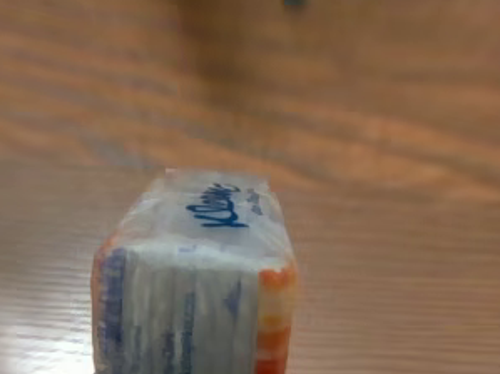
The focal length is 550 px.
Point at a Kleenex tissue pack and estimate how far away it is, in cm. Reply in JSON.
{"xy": [194, 308], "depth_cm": 6.6}
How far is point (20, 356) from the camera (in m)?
0.253
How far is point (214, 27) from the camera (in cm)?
23.4
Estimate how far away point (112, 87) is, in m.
0.236
